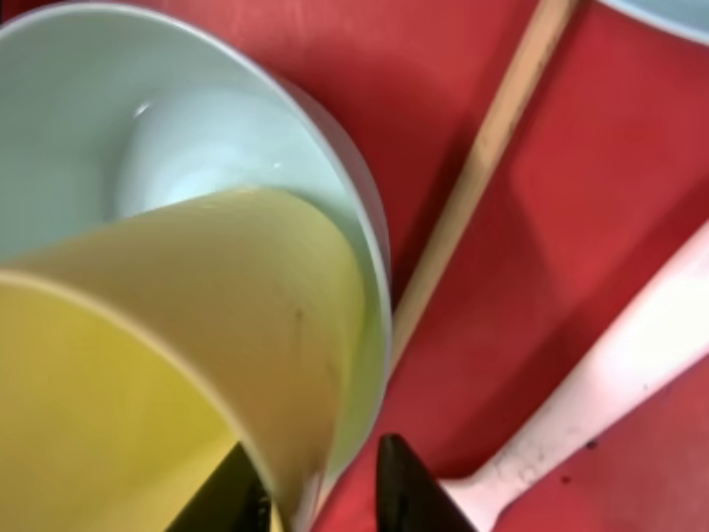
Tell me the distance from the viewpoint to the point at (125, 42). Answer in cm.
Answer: about 11.9 centimetres
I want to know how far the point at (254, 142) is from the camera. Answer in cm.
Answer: about 14.6 centimetres
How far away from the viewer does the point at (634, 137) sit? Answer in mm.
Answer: about 123 millimetres
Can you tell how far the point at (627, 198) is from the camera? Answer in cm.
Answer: about 12.8 centimetres
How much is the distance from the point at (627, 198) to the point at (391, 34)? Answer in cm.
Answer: about 6.5 centimetres
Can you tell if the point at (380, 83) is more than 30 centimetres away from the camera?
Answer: no
